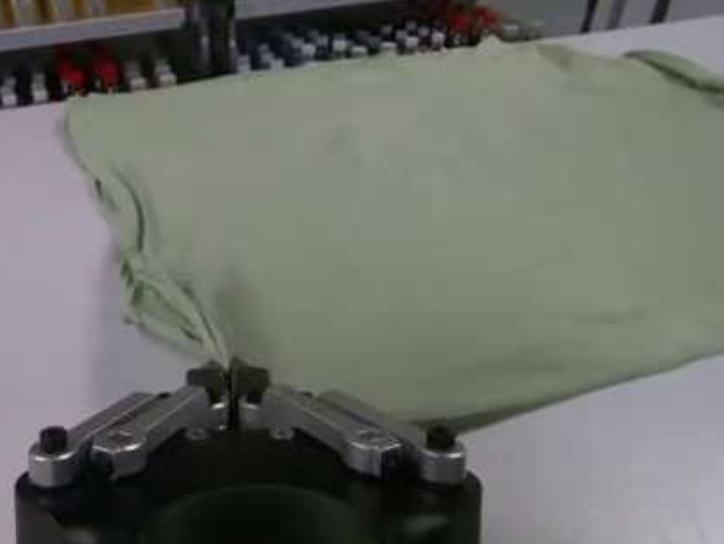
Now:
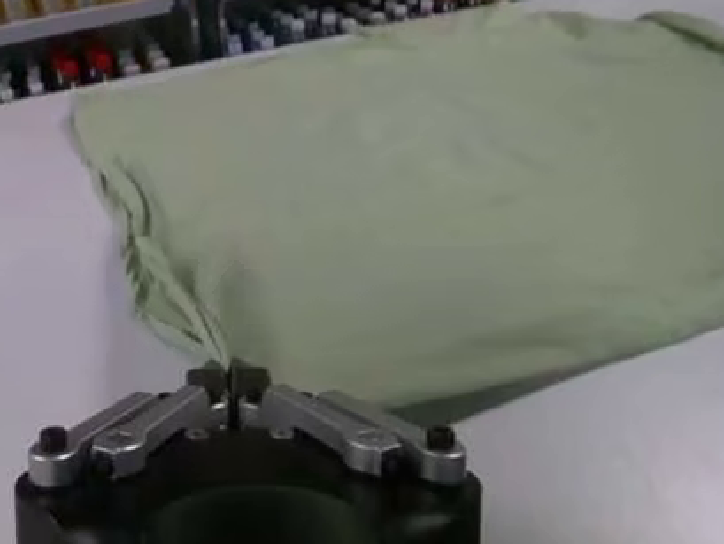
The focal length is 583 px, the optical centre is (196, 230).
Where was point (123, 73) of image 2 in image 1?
[128, 86]
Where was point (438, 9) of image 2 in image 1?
[449, 43]
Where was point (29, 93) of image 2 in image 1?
[32, 99]
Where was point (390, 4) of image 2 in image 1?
[401, 34]
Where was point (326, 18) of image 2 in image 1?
[337, 45]
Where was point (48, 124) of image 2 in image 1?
[44, 129]
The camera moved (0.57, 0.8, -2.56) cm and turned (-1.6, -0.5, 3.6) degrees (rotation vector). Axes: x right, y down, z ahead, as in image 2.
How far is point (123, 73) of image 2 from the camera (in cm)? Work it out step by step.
Same point in image 1: (128, 86)
Lens distortion: small
Without the rotation = (128, 86) rotated by (1.6, 0.5, -3.6) degrees = (123, 73)
Shift in x = 123 − 123 = 0 px, too small to triangulate
Depth by eye ≈ 135.3 cm
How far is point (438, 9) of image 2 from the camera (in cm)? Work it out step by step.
Same point in image 1: (449, 43)
Lens distortion: small
Without the rotation = (449, 43) rotated by (1.6, 0.5, -3.6) degrees = (445, 8)
Shift in x = 445 − 438 = 7 px, too small to triangulate
Depth by eye ≈ 148.9 cm
